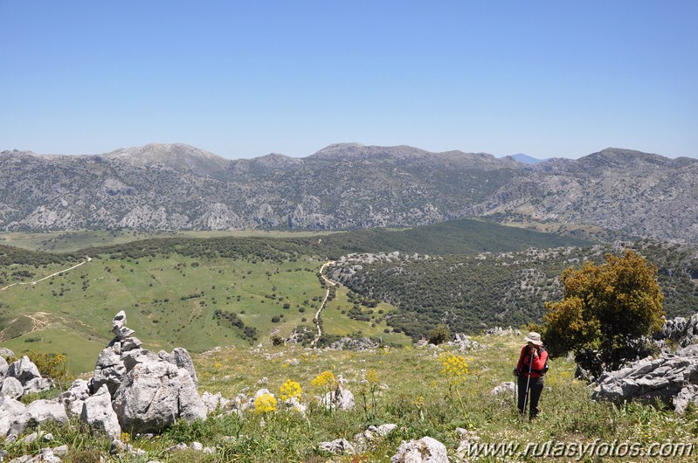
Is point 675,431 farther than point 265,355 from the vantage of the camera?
No

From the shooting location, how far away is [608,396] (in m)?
12.3

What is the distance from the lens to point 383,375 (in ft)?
90.1

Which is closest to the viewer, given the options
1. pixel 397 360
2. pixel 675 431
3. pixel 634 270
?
pixel 675 431

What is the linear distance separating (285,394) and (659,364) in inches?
554

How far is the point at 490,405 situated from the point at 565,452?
4.08m

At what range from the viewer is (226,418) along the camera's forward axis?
12578 mm

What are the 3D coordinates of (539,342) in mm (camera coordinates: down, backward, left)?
(3673, -12875, -6329)

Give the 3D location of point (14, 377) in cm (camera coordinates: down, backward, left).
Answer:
(786, -2080, 1796)

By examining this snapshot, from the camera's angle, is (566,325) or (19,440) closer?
(19,440)

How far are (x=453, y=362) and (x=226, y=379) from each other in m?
18.7

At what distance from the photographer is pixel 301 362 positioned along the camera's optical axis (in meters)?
32.4

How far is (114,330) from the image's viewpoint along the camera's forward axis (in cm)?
2134

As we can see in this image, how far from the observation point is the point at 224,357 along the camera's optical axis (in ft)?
121

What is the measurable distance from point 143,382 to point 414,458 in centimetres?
919

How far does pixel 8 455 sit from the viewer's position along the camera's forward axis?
10133 mm

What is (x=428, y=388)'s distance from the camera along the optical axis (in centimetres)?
2145

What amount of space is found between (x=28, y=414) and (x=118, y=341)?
961 centimetres

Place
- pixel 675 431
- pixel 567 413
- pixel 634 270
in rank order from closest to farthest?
pixel 675 431 < pixel 567 413 < pixel 634 270

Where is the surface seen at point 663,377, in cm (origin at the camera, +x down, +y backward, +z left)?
(440, -1165, -946)

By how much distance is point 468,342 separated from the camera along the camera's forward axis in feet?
122

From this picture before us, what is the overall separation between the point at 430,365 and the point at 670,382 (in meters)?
18.6
